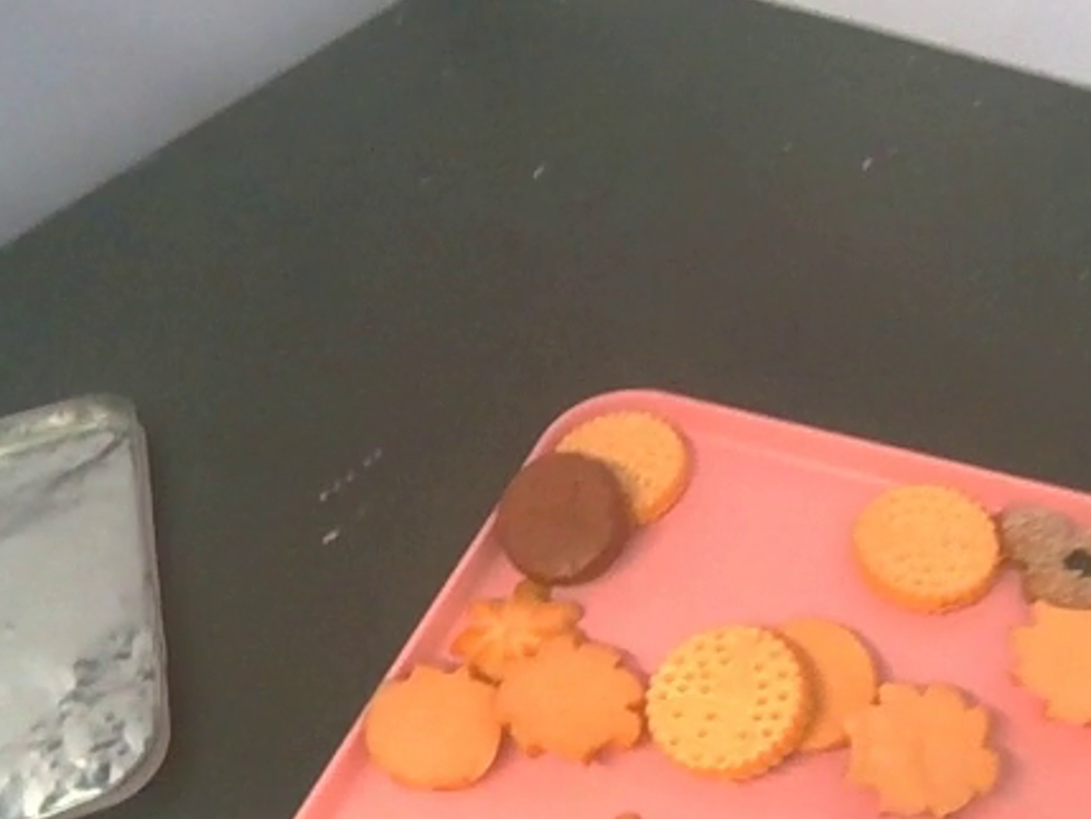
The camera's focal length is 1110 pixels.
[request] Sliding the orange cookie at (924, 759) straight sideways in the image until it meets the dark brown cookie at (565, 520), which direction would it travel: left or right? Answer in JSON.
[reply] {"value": "left"}
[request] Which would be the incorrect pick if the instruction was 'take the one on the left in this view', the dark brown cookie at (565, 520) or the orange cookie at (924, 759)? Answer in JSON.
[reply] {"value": "the orange cookie"}
